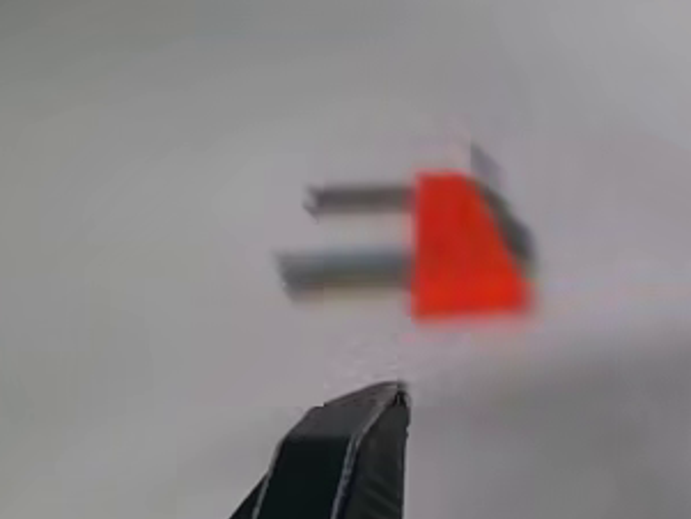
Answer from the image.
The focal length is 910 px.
Question: Find the distance between the point at (558, 262) and the camera. Give it in centimeters.
Answer: 28.6 cm

Question: Distance between the point at (503, 177) and the point at (347, 423) please
Give it in centimeters.
Answer: 24.0 cm

Question: Compare the depth of the point at (386, 391) and the point at (545, 297); which is closer to the camera?
Answer: the point at (386, 391)

Question: Can you tell how far the point at (350, 290) is from the camera? Give it in centimeters.
Answer: 27.8 cm

Question: Is the point at (347, 423) more remote from the camera than the point at (503, 177)?
Answer: no

Question: Where along the depth axis is the point at (322, 256), counting from the camera? Give it in centimeters.
Answer: 28.8 cm

